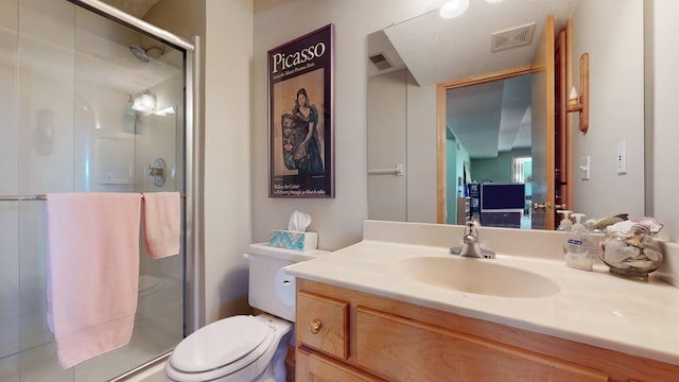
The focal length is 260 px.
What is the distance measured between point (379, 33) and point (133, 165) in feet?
5.32

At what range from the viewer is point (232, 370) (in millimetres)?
898

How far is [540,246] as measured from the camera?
88 cm

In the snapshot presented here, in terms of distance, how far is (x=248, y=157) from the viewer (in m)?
1.62

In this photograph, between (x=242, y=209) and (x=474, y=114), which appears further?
(x=242, y=209)

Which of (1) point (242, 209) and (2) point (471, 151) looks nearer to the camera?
(2) point (471, 151)

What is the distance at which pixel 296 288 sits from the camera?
30.6 inches

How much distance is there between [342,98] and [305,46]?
0.38 metres

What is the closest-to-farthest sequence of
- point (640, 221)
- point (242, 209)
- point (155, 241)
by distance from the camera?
point (640, 221) → point (155, 241) → point (242, 209)

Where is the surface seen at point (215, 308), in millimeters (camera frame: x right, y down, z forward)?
(-680, 645, 1440)

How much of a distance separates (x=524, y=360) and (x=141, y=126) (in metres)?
2.09

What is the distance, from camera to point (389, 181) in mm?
1185

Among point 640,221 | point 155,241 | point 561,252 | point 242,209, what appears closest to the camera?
point 640,221

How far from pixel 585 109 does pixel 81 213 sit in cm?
186

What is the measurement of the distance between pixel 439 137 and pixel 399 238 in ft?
1.49

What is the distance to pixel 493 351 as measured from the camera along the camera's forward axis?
1.58ft

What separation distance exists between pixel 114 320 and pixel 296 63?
1.46 m

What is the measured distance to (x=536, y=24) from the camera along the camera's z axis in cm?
92

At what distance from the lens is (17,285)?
1.31m

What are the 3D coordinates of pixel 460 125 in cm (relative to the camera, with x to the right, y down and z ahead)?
(49, -26, 106)

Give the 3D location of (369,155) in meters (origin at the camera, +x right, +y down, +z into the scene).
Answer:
(0.14, -0.17, 1.22)

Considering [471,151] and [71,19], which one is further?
[71,19]

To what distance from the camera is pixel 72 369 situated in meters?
1.27
